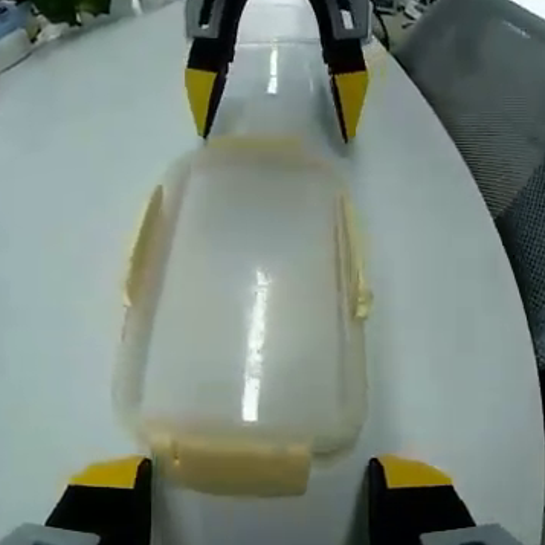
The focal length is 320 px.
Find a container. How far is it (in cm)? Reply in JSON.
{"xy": [240, 383], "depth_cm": 14.1}
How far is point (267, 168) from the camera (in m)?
0.198
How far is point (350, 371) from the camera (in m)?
0.143
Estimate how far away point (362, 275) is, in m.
0.162
